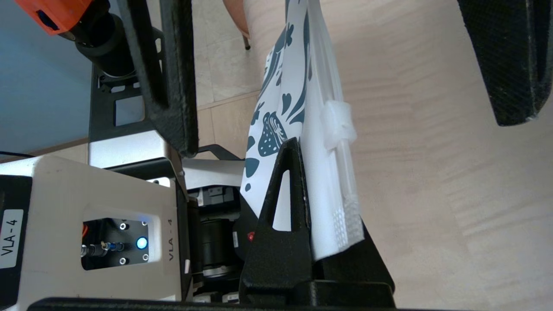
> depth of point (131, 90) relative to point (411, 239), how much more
about 301 millimeters
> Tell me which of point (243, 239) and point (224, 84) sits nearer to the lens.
point (243, 239)
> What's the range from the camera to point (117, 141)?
about 478 millimeters
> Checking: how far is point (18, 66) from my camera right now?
about 792 millimeters
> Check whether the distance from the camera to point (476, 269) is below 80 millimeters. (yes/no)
no
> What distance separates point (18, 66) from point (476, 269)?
about 1129 millimeters
